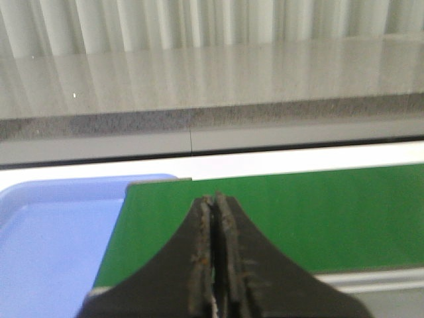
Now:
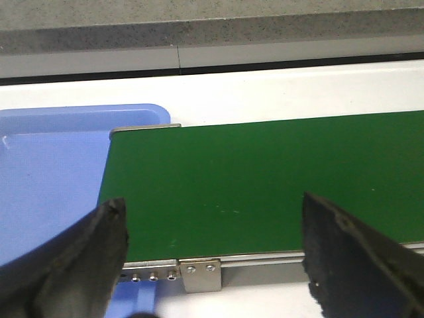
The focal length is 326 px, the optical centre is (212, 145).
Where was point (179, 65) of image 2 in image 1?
[192, 150]
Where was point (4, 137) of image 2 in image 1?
[25, 206]
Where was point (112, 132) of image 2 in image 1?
[128, 186]
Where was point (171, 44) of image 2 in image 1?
[185, 127]
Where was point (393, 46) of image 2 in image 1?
[383, 129]
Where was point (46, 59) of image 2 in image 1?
[73, 143]
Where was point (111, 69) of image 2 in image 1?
[130, 152]
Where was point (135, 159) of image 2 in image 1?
[149, 207]
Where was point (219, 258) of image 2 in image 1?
hidden
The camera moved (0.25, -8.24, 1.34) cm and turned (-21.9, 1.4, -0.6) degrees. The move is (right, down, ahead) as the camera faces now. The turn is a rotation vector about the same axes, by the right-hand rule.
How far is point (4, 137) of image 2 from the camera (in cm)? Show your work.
Same point in image 1: (25, 206)
Lens distortion: small
Without the rotation = (25, 206) rotated by (21.9, -1.4, 0.6) degrees = (14, 78)
Disparity in y = 78 - 137 = -59 px
Pixels from centre = 78 - 145 = -67 px
Depth = (focal length * move down - pixels from centre * move ahead) / disparity = (326 * (-8.24) - (-67) * 1.34) / (-59) = (-2686.24 - (-89.78)) / (-59) = -2596.46 / (-59) = 44.0 cm
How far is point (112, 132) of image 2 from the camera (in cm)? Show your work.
Same point in image 1: (128, 186)
Lens distortion: small
Without the rotation = (128, 186) rotated by (21.9, -1.4, 0.6) degrees = (117, 58)
Disparity in y = 58 - 132 = -74 px
Pixels from centre = 58 - 145 = -87 px
Depth = (focal length * move down - pixels from centre * move ahead) / disparity = (326 * (-8.24) - (-87) * 1.34) / (-74) = (-2686.24 - (-116.58)) / (-74) = -2569.66 / (-74) = 34.7 cm
